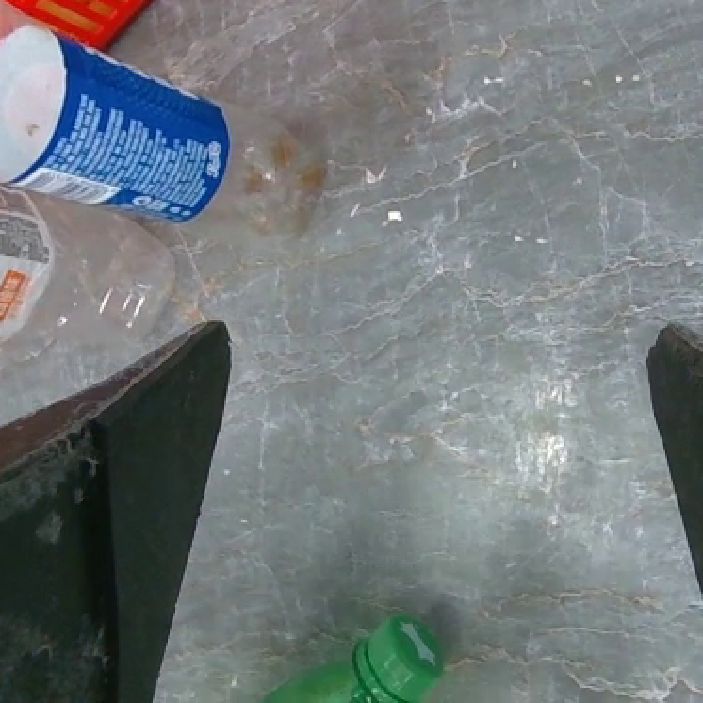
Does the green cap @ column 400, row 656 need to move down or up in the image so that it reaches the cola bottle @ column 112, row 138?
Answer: Up.
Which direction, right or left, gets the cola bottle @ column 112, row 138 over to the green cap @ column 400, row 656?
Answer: Right.
